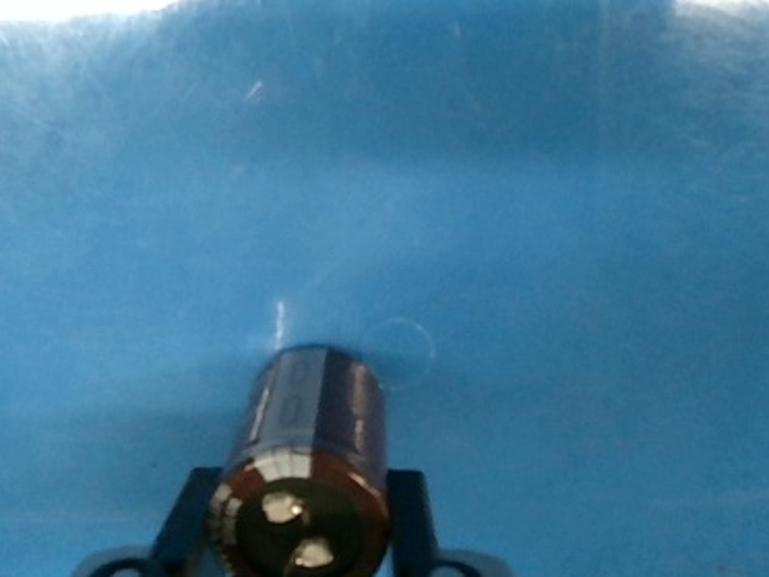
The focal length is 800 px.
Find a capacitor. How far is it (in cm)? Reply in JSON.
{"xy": [304, 462], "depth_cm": 13.0}
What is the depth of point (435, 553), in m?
0.127
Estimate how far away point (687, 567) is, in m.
0.191
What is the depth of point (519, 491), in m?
0.184
